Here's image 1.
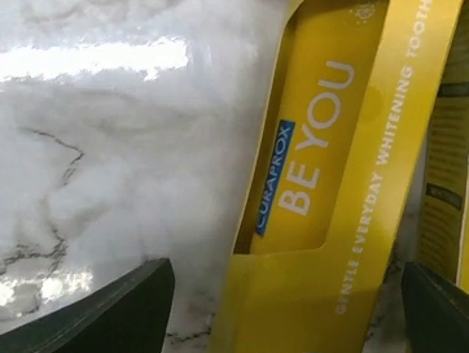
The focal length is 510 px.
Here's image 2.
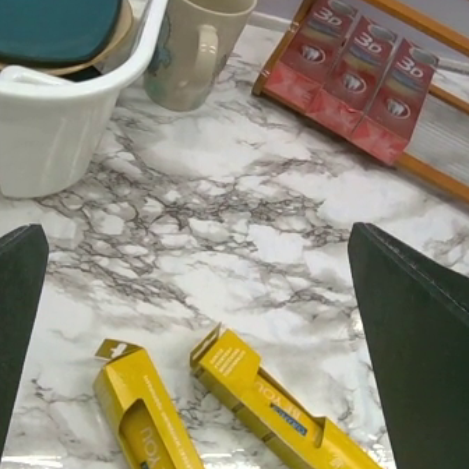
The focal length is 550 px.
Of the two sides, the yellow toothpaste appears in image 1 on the right.
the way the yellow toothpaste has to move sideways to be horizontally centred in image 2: right.
